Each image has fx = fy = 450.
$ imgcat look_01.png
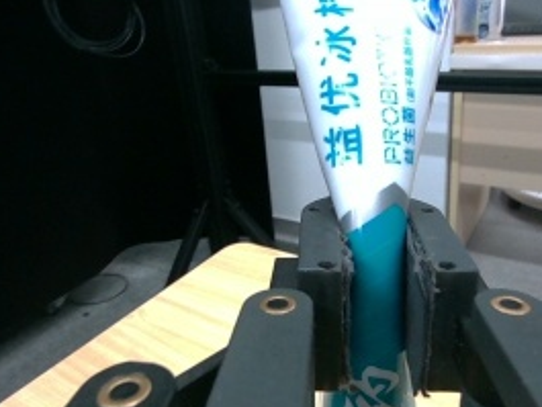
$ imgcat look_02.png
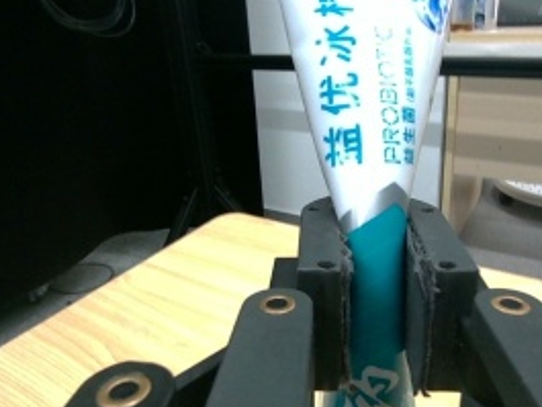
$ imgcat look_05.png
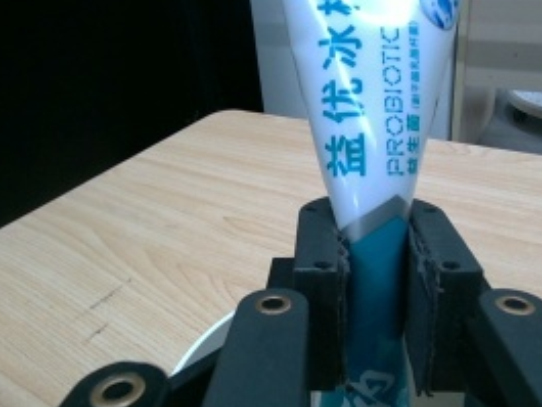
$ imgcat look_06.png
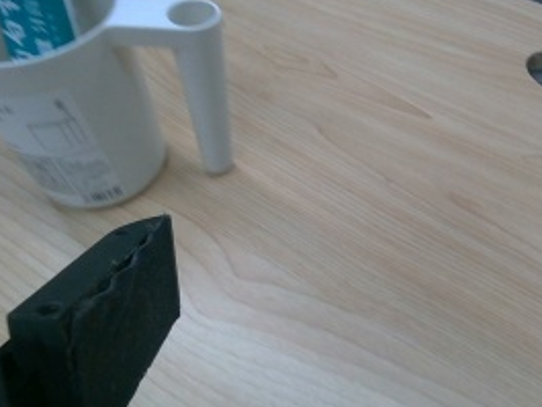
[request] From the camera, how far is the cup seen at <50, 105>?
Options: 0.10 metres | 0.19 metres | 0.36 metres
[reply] 0.19 metres
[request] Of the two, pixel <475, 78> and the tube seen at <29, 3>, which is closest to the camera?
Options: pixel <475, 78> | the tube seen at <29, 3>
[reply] the tube seen at <29, 3>
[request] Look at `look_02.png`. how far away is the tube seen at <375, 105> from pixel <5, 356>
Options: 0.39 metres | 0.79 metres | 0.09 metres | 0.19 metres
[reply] 0.39 metres
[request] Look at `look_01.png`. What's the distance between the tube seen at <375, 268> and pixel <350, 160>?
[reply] 0.02 metres
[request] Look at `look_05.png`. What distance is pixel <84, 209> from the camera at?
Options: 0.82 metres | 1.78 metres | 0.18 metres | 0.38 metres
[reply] 0.38 metres
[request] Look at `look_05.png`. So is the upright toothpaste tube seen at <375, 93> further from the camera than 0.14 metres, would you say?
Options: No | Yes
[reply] No
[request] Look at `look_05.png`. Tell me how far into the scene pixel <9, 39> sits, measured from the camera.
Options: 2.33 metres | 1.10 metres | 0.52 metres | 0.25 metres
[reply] 1.10 metres
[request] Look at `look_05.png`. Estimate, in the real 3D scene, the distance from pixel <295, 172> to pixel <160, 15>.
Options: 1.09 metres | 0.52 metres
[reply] 1.09 metres
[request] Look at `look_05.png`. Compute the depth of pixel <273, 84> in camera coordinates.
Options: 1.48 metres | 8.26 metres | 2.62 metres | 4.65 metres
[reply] 1.48 metres
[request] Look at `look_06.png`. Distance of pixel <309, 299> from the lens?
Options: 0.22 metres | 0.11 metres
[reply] 0.22 metres
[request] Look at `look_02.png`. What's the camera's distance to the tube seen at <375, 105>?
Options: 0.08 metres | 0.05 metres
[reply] 0.08 metres
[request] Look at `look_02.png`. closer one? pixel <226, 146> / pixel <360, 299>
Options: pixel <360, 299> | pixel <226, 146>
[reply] pixel <360, 299>
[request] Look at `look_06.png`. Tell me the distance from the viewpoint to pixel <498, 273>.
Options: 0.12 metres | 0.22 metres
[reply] 0.22 metres
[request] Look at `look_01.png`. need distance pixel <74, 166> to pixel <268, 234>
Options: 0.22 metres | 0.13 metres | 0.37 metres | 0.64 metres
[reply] 0.64 metres
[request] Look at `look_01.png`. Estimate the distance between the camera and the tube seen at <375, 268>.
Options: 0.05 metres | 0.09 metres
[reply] 0.09 metres
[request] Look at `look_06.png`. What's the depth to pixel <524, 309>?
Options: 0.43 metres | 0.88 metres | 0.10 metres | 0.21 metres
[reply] 0.21 metres
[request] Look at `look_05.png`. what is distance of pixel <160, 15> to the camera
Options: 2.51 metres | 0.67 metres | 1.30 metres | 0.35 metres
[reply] 1.30 metres
